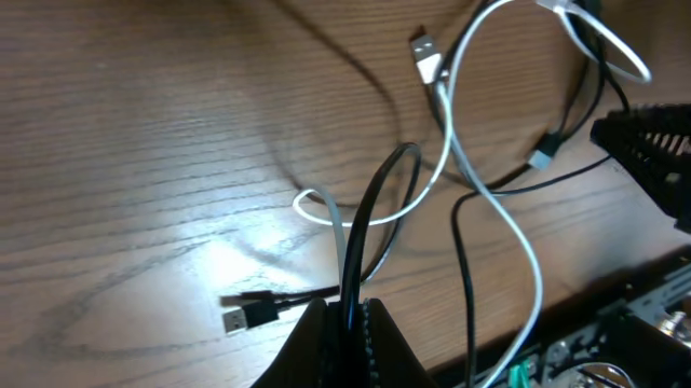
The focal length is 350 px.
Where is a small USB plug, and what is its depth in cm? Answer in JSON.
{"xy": [425, 53], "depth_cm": 21.4}
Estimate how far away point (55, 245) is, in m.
0.171
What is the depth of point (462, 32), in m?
0.220
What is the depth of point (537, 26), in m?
0.243
